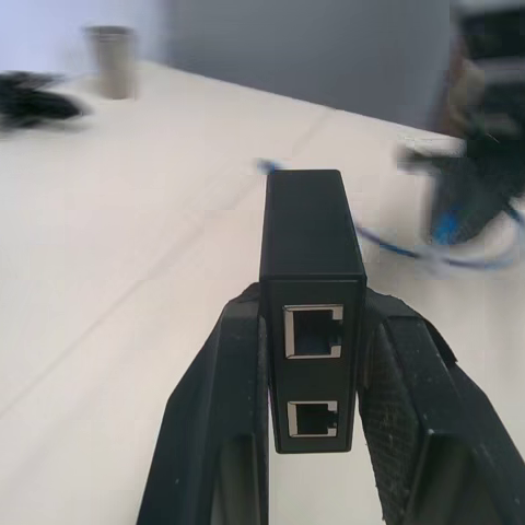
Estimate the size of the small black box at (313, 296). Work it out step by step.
True size ~ 7.2 cm
Opposite edges: (313, 171), (313, 452)
Size in pixels = 452 - 171 = 281 px
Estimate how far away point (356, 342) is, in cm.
8.6
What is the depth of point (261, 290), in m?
0.082
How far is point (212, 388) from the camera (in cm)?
6.4
